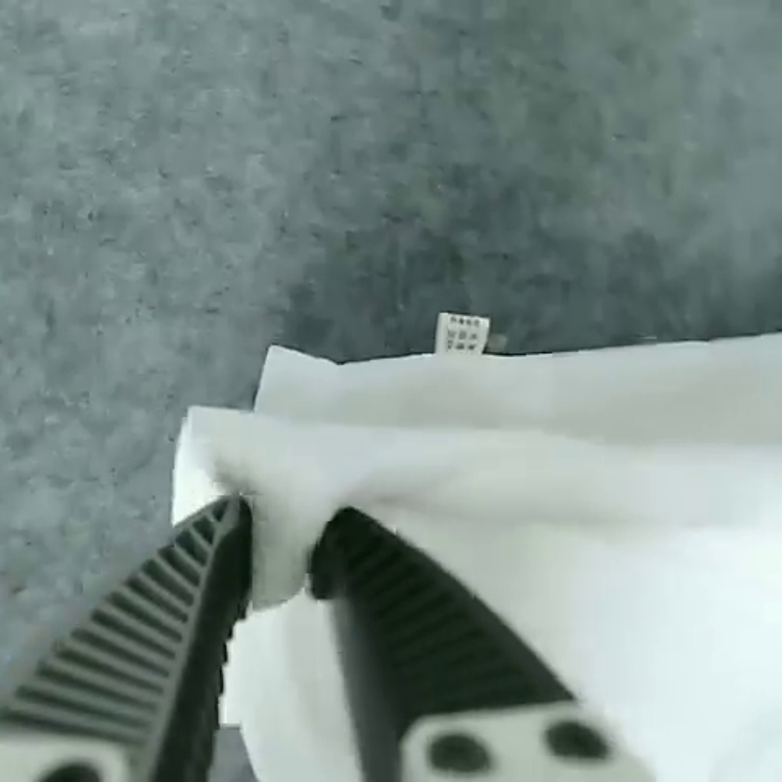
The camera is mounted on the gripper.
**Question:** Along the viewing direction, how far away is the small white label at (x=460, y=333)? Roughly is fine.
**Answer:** 215 mm

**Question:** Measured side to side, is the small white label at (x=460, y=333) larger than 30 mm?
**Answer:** no

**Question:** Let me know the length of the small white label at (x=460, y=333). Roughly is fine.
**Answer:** 16 mm

